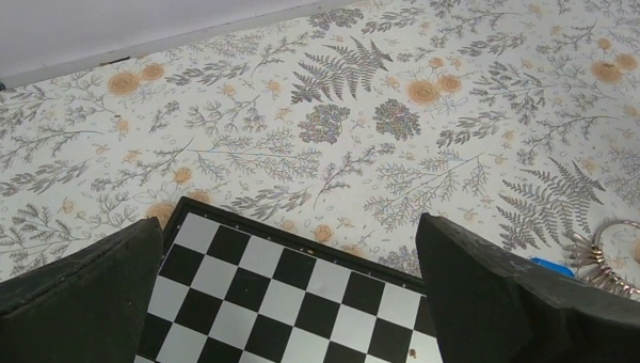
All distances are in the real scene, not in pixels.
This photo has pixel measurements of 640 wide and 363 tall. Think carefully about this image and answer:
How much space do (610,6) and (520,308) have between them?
0.795 meters

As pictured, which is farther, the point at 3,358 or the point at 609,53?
the point at 609,53

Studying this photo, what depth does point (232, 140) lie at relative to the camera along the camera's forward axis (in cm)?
54.5

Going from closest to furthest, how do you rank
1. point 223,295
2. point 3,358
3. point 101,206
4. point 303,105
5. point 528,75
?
1. point 3,358
2. point 223,295
3. point 101,206
4. point 303,105
5. point 528,75

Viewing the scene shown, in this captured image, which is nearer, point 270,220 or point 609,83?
point 270,220

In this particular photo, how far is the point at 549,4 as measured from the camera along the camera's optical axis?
2.294 feet

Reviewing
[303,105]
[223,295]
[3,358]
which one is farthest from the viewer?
[303,105]

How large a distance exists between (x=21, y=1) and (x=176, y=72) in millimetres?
192

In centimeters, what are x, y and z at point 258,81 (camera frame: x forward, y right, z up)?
(59.1, -8.1, 13.0)

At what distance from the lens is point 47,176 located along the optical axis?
50.5 centimetres

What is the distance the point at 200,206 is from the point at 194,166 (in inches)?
2.64

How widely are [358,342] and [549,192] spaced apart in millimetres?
290

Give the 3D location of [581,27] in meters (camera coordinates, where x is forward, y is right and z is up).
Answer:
(0.680, 0.381, 0.225)

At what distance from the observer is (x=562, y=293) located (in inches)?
3.42

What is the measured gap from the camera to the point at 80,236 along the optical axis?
0.476 m

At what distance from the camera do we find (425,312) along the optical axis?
44.7 centimetres

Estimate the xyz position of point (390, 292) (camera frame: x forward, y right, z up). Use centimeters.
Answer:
(45.4, 6.8, -10.7)

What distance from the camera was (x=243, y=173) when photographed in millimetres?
526

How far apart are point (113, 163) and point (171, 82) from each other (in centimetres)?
13.3

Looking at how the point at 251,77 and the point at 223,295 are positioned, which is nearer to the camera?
the point at 223,295

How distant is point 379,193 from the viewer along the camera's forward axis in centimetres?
52.7

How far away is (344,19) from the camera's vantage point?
655 mm

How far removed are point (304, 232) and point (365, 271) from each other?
8.0 centimetres
